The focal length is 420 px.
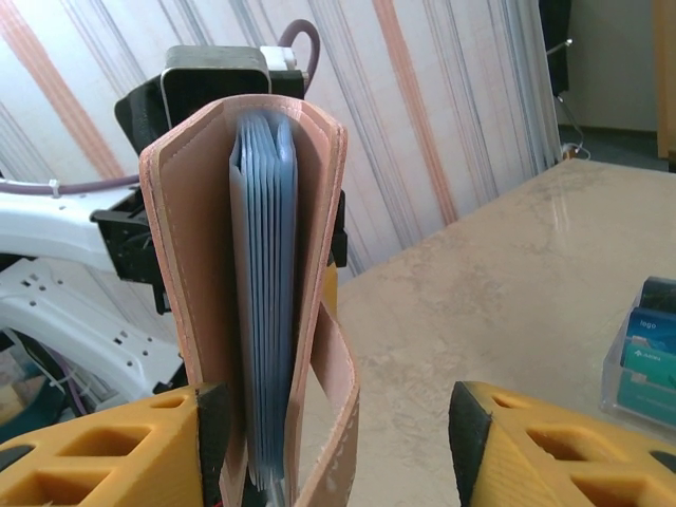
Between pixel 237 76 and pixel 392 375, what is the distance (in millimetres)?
448

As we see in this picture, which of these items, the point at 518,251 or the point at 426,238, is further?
the point at 426,238

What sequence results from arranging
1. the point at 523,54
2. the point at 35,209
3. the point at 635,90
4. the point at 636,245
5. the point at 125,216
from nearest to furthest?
1. the point at 125,216
2. the point at 35,209
3. the point at 636,245
4. the point at 523,54
5. the point at 635,90

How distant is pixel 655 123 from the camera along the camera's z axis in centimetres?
226.8

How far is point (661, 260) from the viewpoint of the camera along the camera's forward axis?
516mm

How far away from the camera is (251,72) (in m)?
0.16

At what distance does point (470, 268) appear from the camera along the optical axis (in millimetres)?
658

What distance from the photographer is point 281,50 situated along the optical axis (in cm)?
19.9

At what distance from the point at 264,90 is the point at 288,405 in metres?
0.12

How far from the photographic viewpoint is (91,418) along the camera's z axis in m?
0.07

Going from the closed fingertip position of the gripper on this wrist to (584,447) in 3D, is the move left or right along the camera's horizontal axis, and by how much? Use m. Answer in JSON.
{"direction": "right", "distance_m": 0.041}

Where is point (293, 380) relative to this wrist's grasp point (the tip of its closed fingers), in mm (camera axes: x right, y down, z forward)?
(-11, -3, 4)

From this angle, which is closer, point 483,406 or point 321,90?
point 483,406

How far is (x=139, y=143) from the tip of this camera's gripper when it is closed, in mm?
238

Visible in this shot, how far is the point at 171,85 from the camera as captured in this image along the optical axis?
15.8 cm

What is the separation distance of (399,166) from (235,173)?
2.457ft

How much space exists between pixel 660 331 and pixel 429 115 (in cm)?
54.0

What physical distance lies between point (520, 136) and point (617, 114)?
2.09 meters

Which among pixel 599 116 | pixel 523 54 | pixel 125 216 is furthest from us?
pixel 599 116

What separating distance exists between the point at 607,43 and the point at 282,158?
9.477ft

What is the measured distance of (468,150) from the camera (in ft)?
2.73

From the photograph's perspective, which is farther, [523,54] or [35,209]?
[523,54]

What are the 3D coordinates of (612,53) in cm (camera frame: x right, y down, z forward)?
(153.0, -109.3, 228.2)

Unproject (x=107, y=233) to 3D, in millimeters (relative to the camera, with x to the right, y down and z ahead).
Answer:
(-170, -13, 307)

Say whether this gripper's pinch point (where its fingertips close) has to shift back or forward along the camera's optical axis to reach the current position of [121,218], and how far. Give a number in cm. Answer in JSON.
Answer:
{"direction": "forward", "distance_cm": 20.7}

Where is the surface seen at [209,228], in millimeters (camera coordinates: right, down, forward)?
(-27, -5, 88)

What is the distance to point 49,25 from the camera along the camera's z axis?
57.8 centimetres
